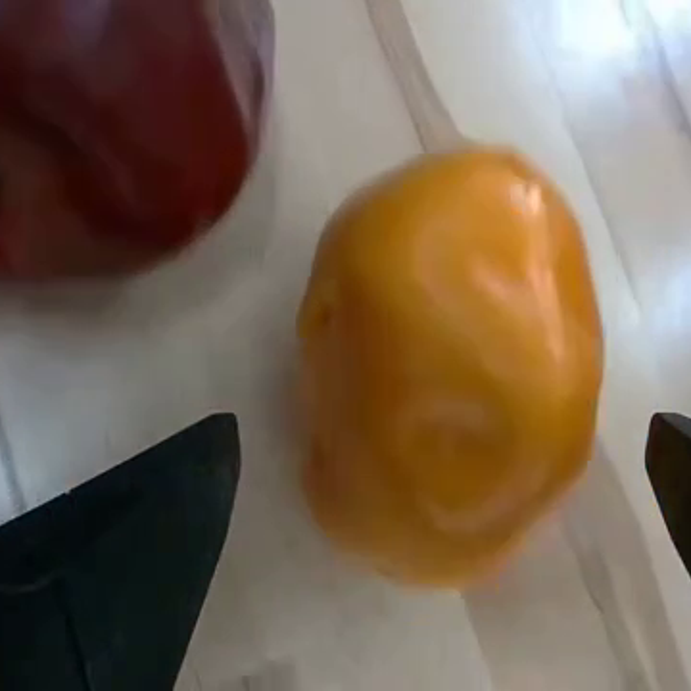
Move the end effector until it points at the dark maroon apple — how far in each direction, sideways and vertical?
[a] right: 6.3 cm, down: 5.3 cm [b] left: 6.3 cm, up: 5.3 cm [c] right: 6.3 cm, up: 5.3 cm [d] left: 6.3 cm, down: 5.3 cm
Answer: [b]
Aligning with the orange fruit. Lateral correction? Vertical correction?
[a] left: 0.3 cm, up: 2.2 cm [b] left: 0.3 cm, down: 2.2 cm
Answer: [a]
